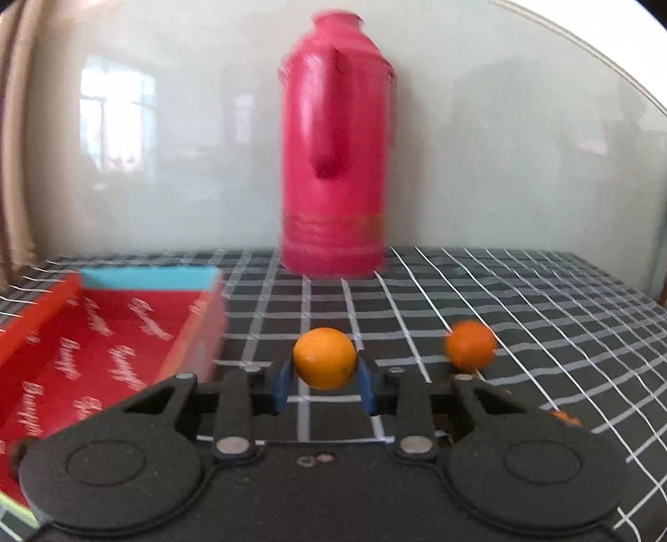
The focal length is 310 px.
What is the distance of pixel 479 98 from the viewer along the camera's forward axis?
1.436 feet

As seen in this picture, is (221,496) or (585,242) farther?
(585,242)

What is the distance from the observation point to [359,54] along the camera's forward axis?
28.5 centimetres

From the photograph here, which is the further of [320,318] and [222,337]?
[320,318]

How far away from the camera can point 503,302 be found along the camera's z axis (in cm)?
33.3

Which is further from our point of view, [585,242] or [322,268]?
[585,242]

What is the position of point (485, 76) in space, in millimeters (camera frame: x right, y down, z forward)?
(292, -378, 420)

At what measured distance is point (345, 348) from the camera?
5.21 inches

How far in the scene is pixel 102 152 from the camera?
42.7cm

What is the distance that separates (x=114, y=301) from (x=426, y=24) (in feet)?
2.042

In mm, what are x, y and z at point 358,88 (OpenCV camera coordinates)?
(36, -219, 301)

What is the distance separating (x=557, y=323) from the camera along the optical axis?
28.1 cm

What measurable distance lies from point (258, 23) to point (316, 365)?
0.536m

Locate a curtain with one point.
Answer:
[13, 146]

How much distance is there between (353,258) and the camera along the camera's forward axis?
0.383 metres

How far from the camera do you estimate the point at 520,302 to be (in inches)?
12.93

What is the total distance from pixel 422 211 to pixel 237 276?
328 mm

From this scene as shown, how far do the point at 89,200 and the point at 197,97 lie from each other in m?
0.288
